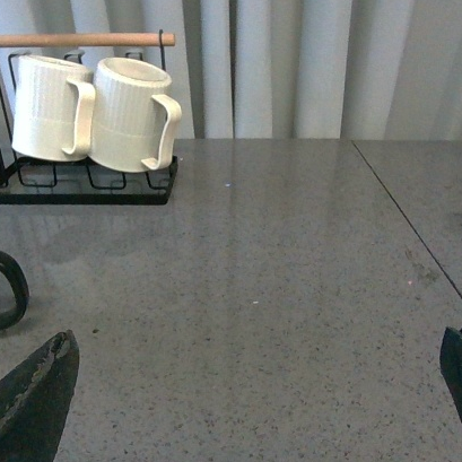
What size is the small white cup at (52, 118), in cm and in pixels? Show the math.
Actual span ≈ 10.3 cm
Edges: (50, 159), (57, 59)
Span in pixels = √((57 − 50)² + (159 − 59)²) = 100 px
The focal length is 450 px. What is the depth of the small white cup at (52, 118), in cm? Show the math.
Distance = focal length × actual span / span in pixels = 450 × 10.3 / 100 = 46.4 cm
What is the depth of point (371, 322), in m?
0.341
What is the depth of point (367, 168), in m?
0.619
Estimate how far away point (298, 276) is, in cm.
39.7
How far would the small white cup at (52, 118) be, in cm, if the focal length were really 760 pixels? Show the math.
Distance = focal length × actual span / span in pixels = 760 × 10.3 / 100 = 78.3 cm
